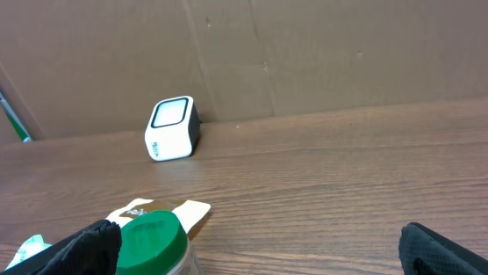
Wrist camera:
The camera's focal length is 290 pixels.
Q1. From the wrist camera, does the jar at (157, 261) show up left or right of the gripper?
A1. I'd say left.

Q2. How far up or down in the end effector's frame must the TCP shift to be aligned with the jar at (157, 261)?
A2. Shift 0.123 m down.

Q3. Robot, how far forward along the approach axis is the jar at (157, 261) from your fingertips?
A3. Close to 0.096 m.

